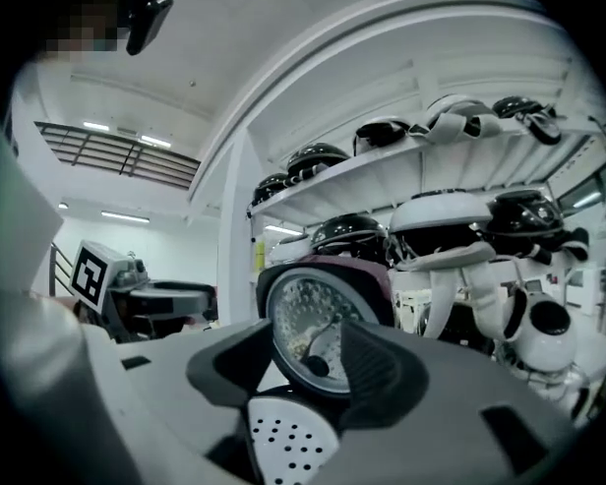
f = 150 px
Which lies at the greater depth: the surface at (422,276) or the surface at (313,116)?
The surface at (313,116).
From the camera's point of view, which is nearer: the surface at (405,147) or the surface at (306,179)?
Looks like the surface at (405,147).
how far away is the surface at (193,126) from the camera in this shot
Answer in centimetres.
I'd say 348 centimetres.
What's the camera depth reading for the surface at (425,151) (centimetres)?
That's 38 centimetres.
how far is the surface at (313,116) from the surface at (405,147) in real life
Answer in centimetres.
Roughly 128 centimetres in a straight line.
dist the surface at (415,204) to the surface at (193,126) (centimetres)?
Close to 620 centimetres.
